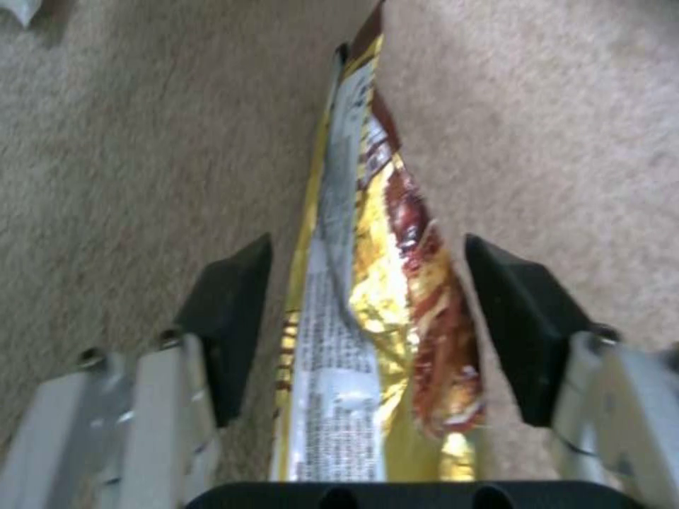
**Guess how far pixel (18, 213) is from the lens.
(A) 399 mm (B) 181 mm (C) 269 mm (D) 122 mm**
(B)

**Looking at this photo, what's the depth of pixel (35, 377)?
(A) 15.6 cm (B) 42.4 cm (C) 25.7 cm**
(A)

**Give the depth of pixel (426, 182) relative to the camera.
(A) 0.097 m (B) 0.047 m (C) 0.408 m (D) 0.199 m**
(D)

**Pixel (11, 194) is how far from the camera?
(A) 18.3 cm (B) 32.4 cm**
(A)

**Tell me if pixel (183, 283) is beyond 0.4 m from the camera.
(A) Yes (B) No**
(B)

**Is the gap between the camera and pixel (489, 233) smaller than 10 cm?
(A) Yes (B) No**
(B)

